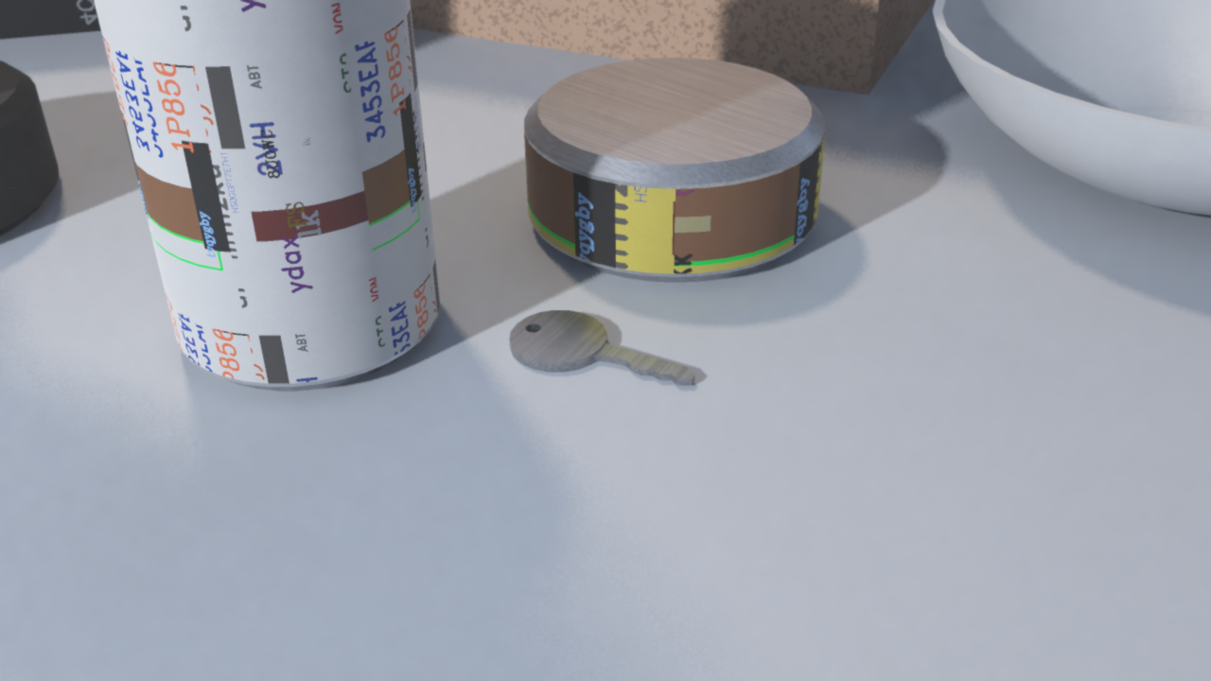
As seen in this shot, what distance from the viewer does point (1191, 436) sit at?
0.27m

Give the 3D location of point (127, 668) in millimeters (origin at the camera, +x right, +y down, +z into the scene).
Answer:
(-86, 59, 220)

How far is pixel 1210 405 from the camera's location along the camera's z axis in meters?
0.28

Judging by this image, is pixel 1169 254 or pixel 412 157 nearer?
pixel 412 157

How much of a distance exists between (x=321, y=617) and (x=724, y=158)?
155 mm

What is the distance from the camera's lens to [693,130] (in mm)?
330

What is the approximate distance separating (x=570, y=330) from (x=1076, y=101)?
0.15 meters

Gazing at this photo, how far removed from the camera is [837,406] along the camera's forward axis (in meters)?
0.28

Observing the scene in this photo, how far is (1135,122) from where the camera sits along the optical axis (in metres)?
0.31

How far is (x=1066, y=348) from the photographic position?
30.2 centimetres

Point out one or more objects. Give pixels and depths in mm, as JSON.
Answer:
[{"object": "key", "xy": [581, 347], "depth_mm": 300}]

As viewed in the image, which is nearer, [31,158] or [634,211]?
[634,211]

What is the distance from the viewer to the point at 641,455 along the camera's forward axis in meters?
0.27

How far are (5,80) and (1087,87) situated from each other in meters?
0.35

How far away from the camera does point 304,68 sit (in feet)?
0.81

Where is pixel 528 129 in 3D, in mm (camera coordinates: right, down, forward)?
(-21, -59, 340)

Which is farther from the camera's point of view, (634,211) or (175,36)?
(634,211)

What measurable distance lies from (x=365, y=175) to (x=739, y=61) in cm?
22.5
